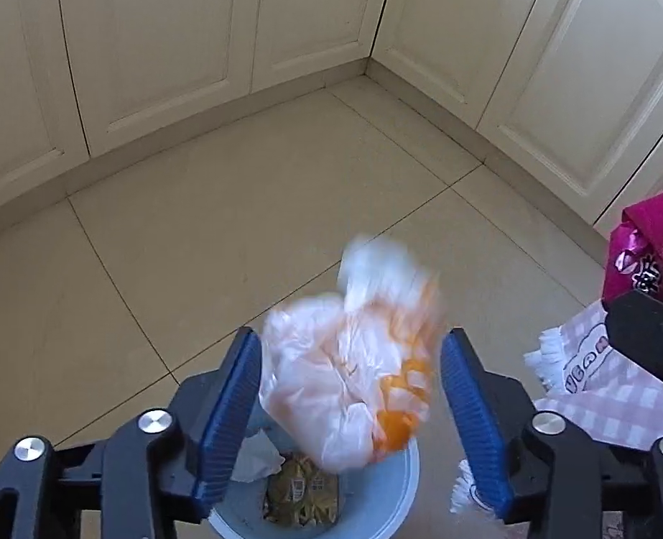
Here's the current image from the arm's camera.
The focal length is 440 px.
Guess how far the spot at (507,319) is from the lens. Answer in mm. 889 millimetres
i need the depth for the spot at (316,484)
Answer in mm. 612 millimetres
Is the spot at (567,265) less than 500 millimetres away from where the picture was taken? No
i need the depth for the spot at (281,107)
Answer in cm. 114.0 centimetres
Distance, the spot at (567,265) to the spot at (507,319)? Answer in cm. 27.3 centimetres
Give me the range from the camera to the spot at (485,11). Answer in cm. 88.5 centimetres
